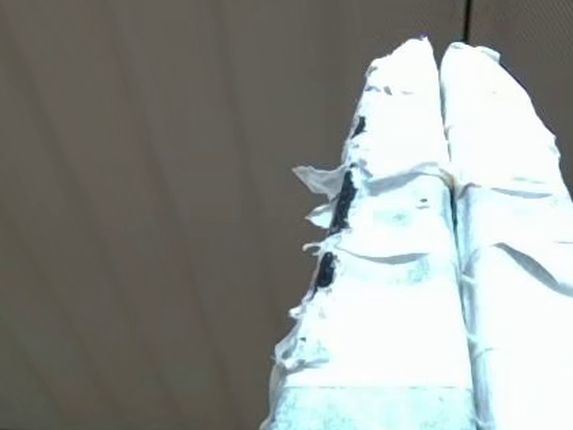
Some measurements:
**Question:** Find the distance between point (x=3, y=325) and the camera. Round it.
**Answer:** 61 cm

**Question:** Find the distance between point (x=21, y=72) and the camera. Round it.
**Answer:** 39 cm

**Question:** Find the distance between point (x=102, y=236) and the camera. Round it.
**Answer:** 50 cm

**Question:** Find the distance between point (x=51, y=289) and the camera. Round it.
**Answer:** 56 cm

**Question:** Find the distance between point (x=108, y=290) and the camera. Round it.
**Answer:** 55 cm

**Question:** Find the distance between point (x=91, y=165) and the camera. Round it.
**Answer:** 44 cm

